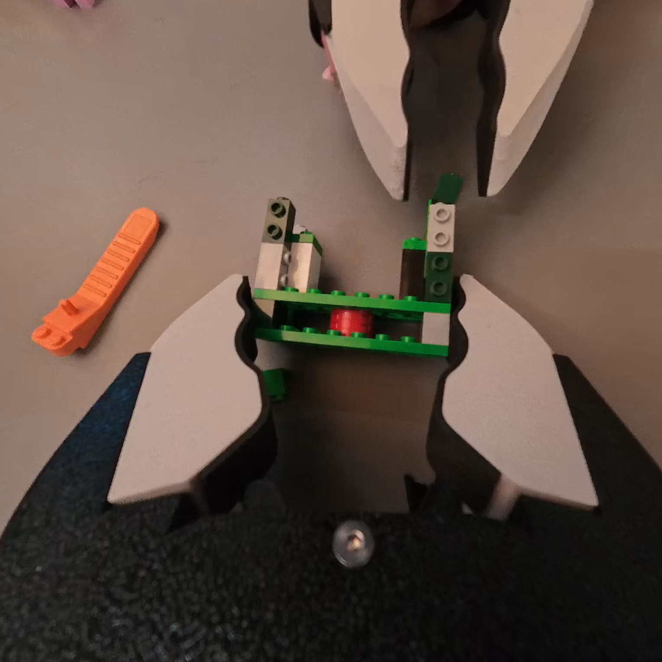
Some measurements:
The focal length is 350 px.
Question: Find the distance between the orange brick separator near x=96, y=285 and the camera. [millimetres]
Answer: Along the camera's viewing axis, the orange brick separator near x=96, y=285 is 160 millimetres out.

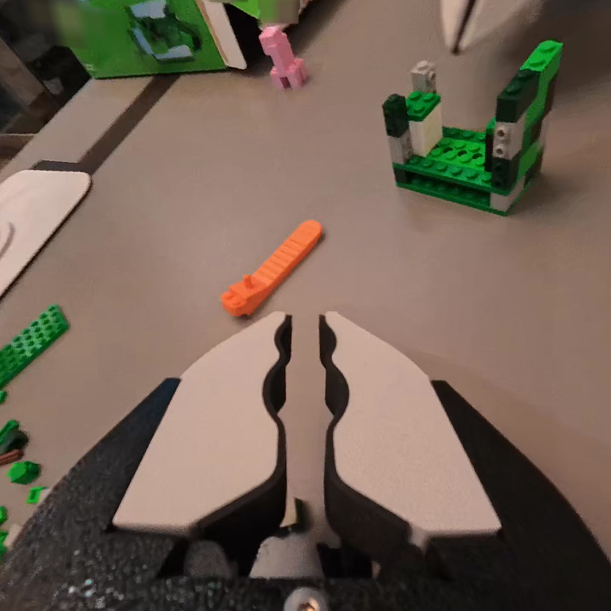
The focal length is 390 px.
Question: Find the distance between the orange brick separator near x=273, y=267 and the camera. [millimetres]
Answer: Along the camera's viewing axis, the orange brick separator near x=273, y=267 is 222 millimetres out.

